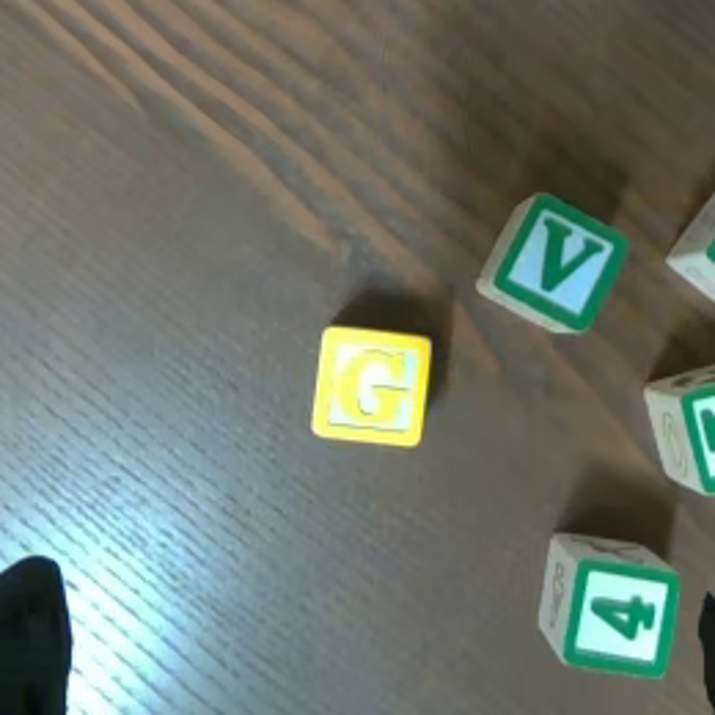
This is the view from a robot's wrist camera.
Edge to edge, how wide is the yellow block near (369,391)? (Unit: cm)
3.0 centimetres

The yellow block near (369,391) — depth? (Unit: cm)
24.5 centimetres

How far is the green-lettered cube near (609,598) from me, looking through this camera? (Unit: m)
0.248 metres

